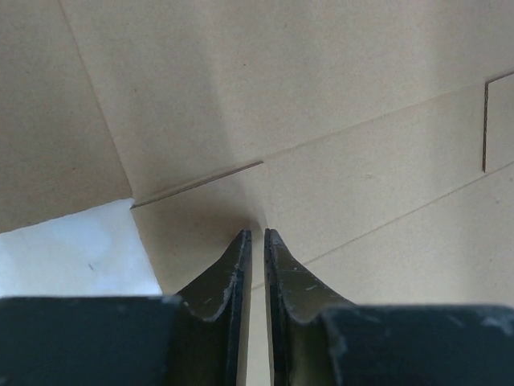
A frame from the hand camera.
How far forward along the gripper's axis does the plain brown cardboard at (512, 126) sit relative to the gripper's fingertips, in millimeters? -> 84
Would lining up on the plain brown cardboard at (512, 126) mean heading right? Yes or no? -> Yes.
